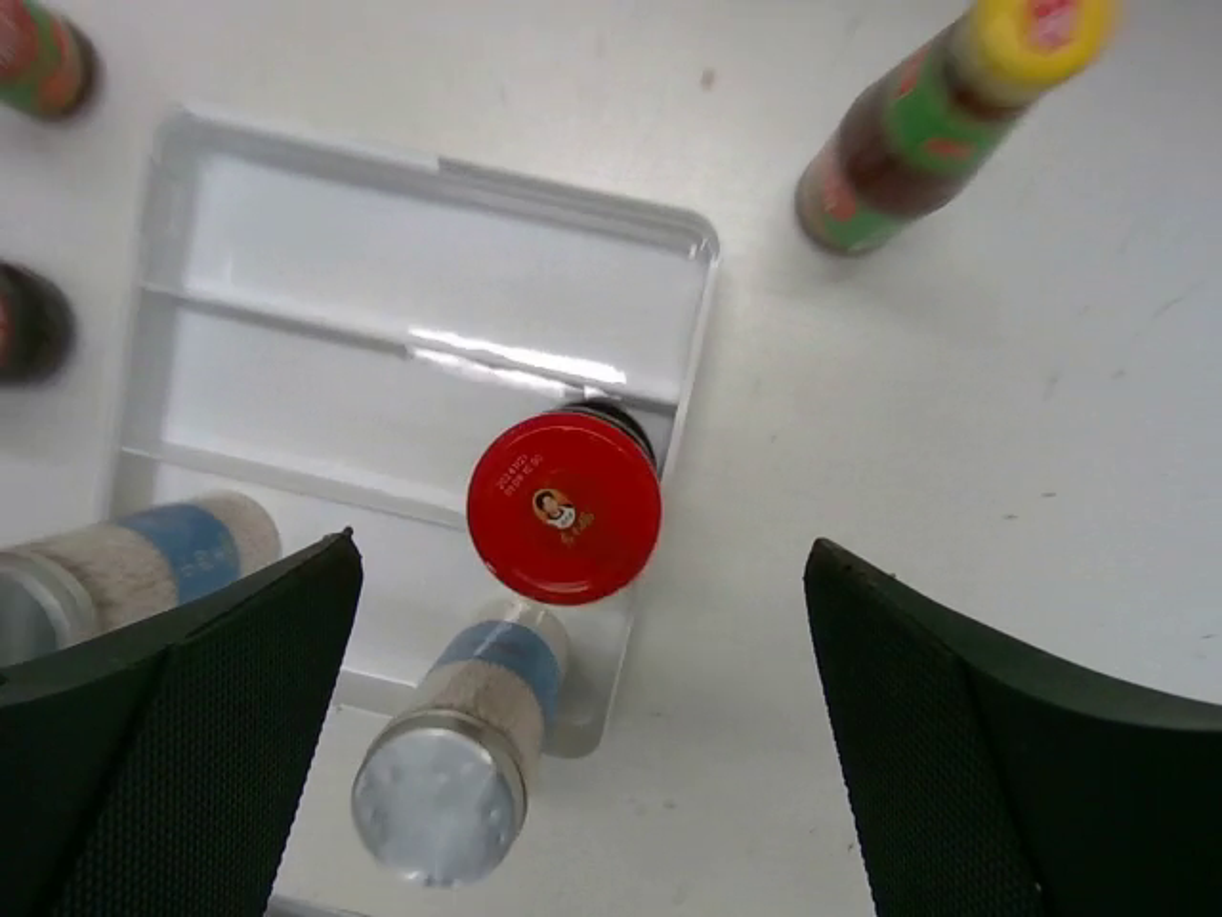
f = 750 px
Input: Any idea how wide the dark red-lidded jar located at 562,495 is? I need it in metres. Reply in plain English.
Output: 0.066 meters wide.
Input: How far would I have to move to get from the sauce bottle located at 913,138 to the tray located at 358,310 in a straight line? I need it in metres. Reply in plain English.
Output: Just about 0.267 meters.
